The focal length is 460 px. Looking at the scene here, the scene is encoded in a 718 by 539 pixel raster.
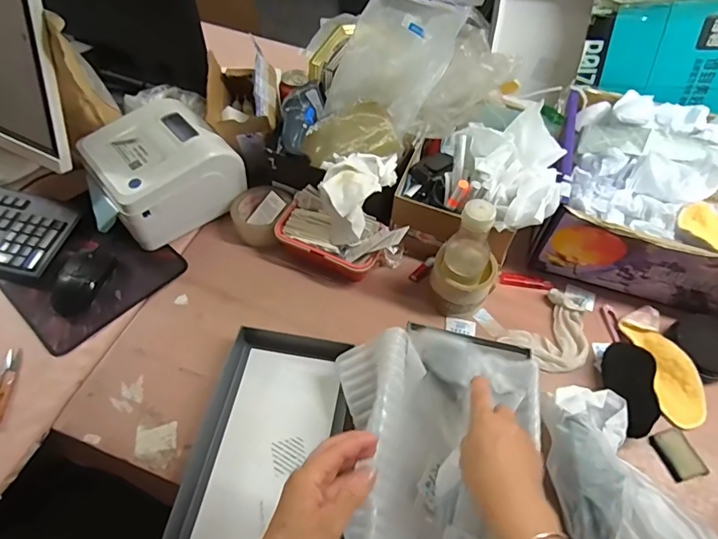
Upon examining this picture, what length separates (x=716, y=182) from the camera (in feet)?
2.053

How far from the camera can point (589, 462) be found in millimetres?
500

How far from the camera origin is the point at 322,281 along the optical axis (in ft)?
2.366

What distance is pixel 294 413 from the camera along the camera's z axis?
23.96 inches

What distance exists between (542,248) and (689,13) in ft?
1.341

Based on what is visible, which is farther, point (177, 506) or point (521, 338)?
point (521, 338)

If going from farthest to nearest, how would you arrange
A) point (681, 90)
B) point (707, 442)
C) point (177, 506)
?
point (681, 90) → point (707, 442) → point (177, 506)

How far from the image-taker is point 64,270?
0.659 m

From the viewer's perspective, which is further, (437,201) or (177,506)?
(437,201)

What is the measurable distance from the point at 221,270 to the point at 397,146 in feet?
1.110

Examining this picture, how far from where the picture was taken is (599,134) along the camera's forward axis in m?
0.746

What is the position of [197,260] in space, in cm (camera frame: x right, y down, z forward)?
(-25.8, -1.4, 73.2)

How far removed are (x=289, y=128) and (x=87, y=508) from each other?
117.4cm

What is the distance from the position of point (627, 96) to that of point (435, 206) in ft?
1.227

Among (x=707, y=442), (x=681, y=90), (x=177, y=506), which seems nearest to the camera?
(x=177, y=506)

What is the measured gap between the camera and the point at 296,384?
0.634 m

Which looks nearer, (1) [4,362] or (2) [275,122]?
(1) [4,362]

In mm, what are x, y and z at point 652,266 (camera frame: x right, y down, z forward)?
(419, -5, 653)

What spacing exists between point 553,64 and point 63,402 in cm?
94.4

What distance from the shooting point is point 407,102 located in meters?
0.696

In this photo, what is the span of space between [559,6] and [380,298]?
0.581 m

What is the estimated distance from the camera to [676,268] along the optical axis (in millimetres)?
638

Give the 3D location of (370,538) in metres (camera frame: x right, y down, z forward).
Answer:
(0.011, 0.253, 0.431)
